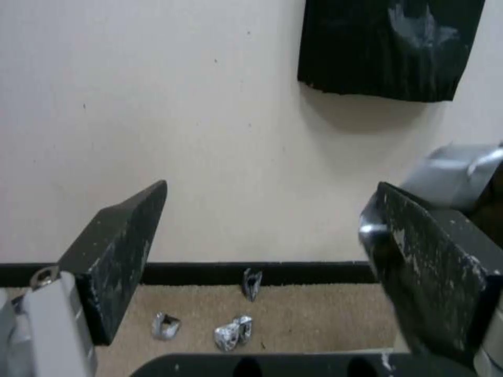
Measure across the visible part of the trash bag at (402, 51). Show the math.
Actual size ≈ 30.5 cm
Edge pixels: (300, 51), (470, 51)
Size in pixels = 470 − 300 = 170 px
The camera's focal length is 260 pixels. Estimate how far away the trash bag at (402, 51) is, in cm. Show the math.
Depth = focal length × actual size ÷ size in pixels = 260 × 30.5 ÷ 170 = 46.6 cm
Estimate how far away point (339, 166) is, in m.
0.584
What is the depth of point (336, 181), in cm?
59.7
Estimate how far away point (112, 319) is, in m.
0.080
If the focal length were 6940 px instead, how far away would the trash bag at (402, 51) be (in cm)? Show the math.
Depth = focal length × actual size ÷ size in pixels = 6940 × 30.5 ÷ 170 = 1245.1 cm
